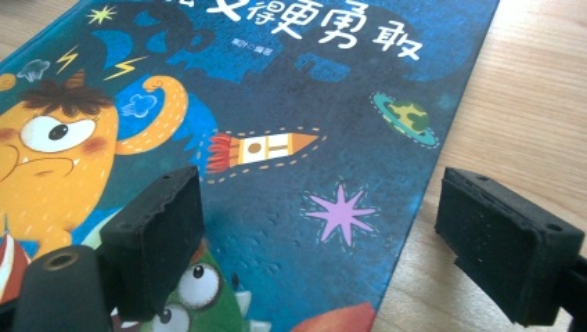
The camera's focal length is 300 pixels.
range the spot at [479, 267] to the rocket near [259, 148] ... 7.9 cm
the spot at [542, 61] z-depth ... 13.3 cm
farther item, the spot at [483, 278] vs the rocket near [259, 148] ... the rocket near [259, 148]
the spot at [18, 51] to the spot at [309, 235] dist ... 18.6 cm
